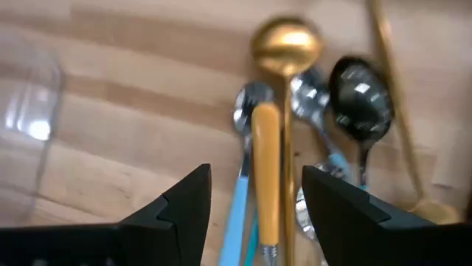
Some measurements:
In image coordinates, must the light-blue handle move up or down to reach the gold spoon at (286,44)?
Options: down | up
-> up
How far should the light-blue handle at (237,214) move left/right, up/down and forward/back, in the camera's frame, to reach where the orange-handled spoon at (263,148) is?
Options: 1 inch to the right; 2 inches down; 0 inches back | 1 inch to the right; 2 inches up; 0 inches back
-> 1 inch to the right; 2 inches up; 0 inches back
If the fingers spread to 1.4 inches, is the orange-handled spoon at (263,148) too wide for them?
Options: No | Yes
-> No
